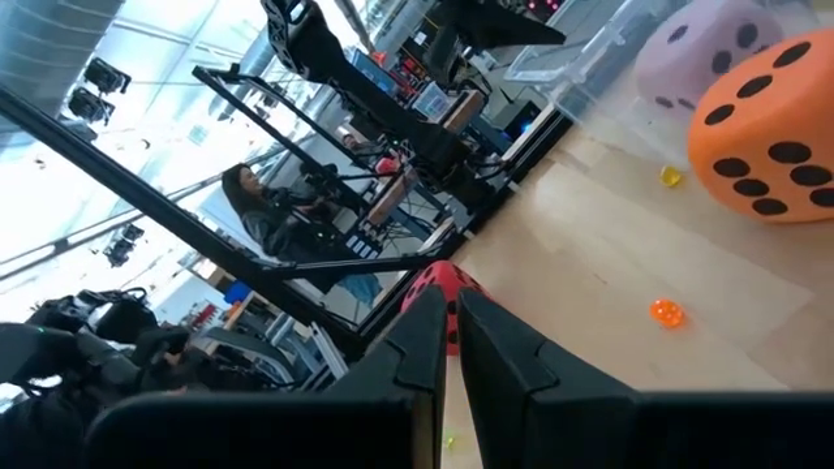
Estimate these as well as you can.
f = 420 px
Please report the offset of the die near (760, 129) from the fingertips as a signed x, y, z triple in inches along the camera axes x forward, y left, z up. -> 4.4, -6.8, 2.9
Where does the orange bead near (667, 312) lie, in inches, relative to the point between the gripper's closed fingertips? Use camera axes x forward, y left, z up. -> 6.8, -6.3, -1.4
